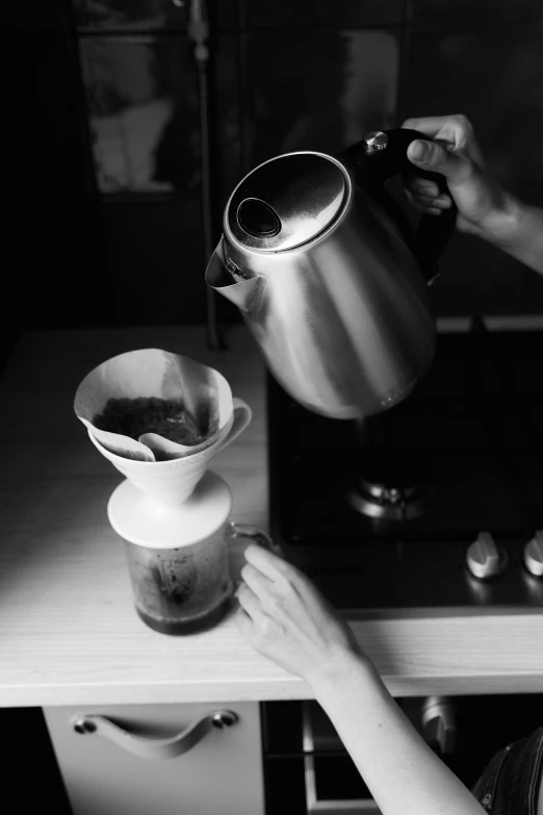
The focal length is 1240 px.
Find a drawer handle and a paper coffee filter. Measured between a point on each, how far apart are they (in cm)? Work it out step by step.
Drawer handle: pixel (151, 743), depth ~ 109.3 cm
Paper coffee filter: pixel (161, 386), depth ~ 108.3 cm
Gap across the image ~ 31.4 cm
Depth gap = 109.3 - 108.3 = 1.0 cm
Distance = sqrt(gap across the image**2 + depth gap**2) = sqrt(31.4**2 + 1.0**2) = 31.4 cm
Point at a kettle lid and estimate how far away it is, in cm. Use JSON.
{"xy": [286, 201], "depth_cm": 96.5}
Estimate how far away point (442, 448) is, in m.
1.266
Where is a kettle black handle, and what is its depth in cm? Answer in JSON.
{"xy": [402, 164], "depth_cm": 105.5}
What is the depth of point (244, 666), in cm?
105.8
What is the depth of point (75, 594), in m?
1.125
